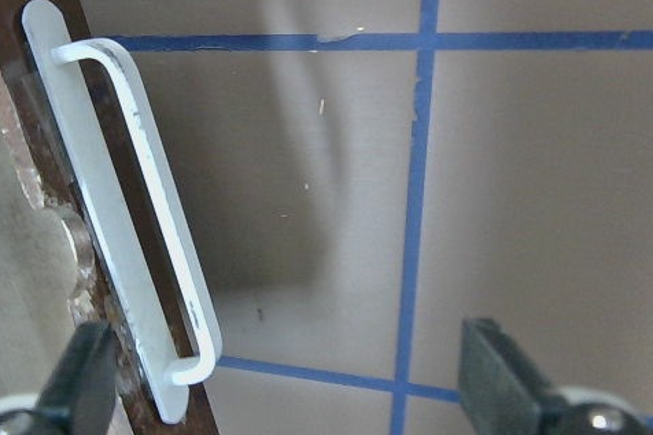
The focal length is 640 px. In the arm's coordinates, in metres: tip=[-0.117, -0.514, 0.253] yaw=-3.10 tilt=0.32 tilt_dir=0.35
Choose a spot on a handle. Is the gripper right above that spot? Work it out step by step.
Handle: at (56, 55)
Spot straight below the gripper: (393, 126)
Gap right in the picture ≈ -0.124 m
Gap up in the picture ≈ 0.057 m
Picture right, in the arm's axes = (cos(yaw), sin(yaw)) = (cos(-3.10), sin(-3.10)) = (-0.999, -0.042)
Picture up, in the arm's axes = (-sin(yaw), cos(yaw)) = (0.042, -0.999)
Move = gap right × picture right + gap up × picture up = -0.124 × (-0.999, -0.042) + 0.057 × (0.042, -0.999) = (0.126, -0.052) m
Target = tip + move = (-0.117, -0.514) + (0.126, -0.052) = (0.009, -0.566) m
Distance to move = √(0.126² + (-0.052)²) = 0.136 m
Lined up (within 0.02 m)? 0.136 ≥ 0.02, so no
